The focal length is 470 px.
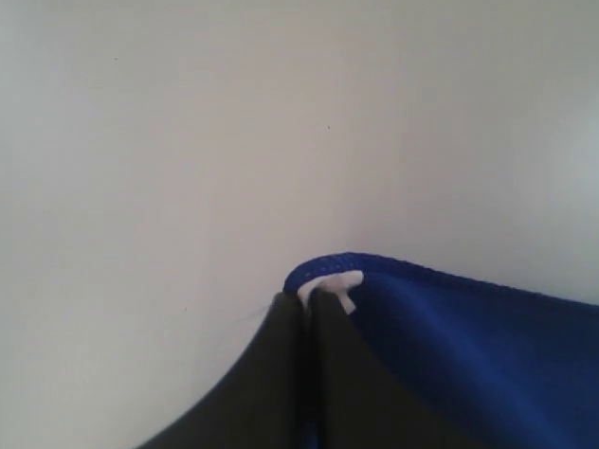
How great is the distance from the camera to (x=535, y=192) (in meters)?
0.246

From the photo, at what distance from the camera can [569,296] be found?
8.93 inches

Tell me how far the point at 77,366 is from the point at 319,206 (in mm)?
129

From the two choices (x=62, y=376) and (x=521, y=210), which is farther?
(x=521, y=210)

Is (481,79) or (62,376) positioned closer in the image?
(62,376)

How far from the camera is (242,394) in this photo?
0.244 feet

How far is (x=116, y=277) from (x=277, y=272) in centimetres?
7.3

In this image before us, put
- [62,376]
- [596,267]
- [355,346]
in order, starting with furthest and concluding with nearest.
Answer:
[596,267], [62,376], [355,346]

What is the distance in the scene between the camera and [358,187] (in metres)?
0.241

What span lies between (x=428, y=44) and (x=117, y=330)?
229 mm

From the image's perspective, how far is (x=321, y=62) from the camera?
26.4 cm

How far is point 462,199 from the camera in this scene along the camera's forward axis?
0.242 meters

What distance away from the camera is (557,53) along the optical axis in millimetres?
274

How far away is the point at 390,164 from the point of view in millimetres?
247

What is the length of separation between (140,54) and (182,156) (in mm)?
69

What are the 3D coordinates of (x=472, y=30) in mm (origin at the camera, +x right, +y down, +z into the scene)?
(105, -117, 280)

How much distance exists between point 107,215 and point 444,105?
0.615 feet

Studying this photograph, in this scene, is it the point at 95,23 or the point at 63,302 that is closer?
the point at 63,302

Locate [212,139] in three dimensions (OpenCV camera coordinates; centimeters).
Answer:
(-4.6, -4.5, 24.5)

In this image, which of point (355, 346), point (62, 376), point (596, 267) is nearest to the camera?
point (355, 346)

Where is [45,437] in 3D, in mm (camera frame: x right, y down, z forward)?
(-101, 84, 190)

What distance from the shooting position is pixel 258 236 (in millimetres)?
228

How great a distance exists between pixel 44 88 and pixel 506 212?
0.823 feet
